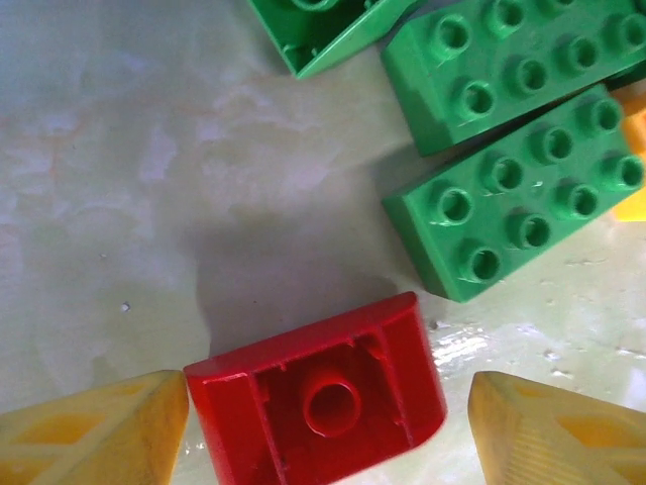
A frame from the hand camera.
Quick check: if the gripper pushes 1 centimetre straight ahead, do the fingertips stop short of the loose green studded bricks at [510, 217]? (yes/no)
yes

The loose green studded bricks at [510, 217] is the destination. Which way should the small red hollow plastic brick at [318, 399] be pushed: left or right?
right

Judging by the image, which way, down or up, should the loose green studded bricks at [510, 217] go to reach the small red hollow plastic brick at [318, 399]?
down

